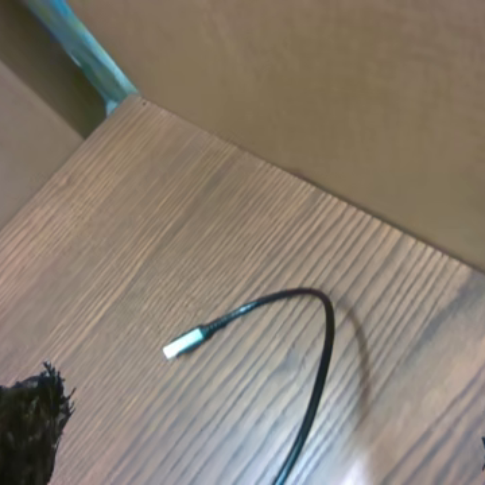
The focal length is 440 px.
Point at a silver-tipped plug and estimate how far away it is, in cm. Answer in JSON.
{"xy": [186, 342], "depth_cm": 30.4}
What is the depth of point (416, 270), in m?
0.28
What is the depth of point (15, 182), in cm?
40.3
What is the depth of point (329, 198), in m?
0.32
